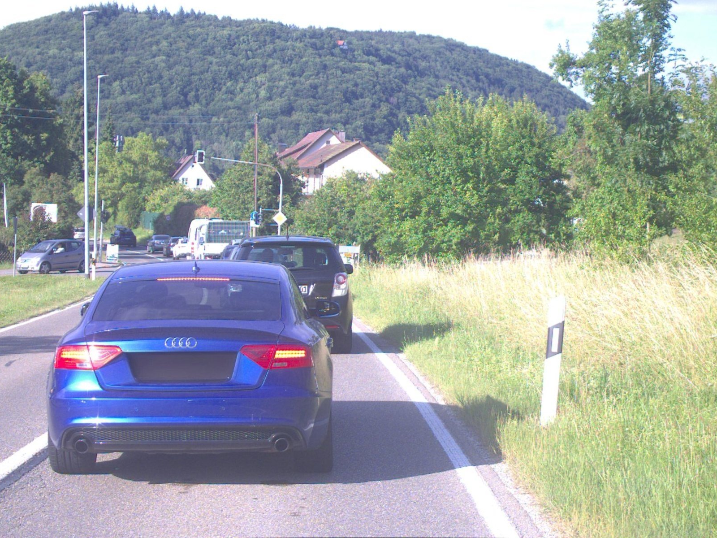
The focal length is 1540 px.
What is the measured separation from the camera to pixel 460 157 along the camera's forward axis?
51.9m

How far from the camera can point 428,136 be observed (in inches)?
2109

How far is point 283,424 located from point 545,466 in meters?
1.75

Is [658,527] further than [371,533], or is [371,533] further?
[371,533]

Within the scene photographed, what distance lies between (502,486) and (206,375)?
2.04 meters

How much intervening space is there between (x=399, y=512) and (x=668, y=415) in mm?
2455

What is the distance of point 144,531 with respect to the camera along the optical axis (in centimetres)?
812

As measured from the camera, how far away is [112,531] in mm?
8135

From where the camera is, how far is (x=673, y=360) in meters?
13.9

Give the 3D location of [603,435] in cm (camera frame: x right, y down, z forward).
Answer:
(165, 111, 1033)

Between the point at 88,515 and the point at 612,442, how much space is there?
3.53 m

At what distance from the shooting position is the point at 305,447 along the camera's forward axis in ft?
29.6

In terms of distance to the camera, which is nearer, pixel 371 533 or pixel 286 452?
pixel 371 533

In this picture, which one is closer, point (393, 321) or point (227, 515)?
point (227, 515)

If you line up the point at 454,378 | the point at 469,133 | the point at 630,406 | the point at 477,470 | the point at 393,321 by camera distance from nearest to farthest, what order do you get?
the point at 477,470 → the point at 630,406 → the point at 454,378 → the point at 393,321 → the point at 469,133

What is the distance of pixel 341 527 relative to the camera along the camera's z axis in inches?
329

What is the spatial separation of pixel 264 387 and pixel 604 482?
2.03m

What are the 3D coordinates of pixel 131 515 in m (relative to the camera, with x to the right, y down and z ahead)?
(-1.28, 1.37, 8.63)

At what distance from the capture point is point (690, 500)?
7.70m

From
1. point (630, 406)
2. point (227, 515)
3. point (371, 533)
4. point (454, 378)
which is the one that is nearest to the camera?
point (371, 533)

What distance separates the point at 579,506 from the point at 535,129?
57.5m

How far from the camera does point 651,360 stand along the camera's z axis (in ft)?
46.6

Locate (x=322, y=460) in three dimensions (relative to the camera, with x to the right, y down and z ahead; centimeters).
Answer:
(-22, 119, 965)
